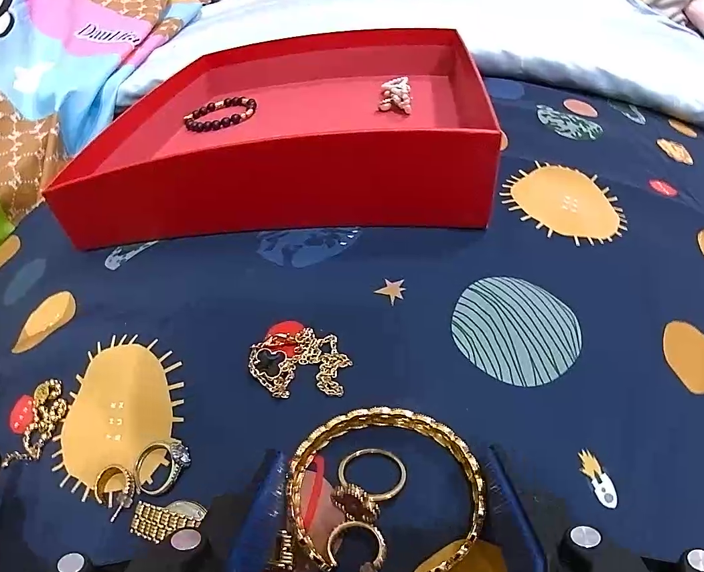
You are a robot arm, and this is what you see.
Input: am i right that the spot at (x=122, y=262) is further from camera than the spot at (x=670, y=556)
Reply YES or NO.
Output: YES.
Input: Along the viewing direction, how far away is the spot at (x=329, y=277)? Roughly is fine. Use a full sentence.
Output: The spot at (x=329, y=277) lies at roughly 17 cm from the camera.
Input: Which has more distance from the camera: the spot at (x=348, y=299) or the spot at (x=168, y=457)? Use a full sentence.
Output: Between the spot at (x=168, y=457) and the spot at (x=348, y=299), the greater distance from the camera belongs to the spot at (x=348, y=299).
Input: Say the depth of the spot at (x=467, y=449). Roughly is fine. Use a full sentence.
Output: In camera coordinates, the spot at (x=467, y=449) has a depth of 11 cm.
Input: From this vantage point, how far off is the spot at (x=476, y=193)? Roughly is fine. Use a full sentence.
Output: The camera is separated from the spot at (x=476, y=193) by 17 cm.
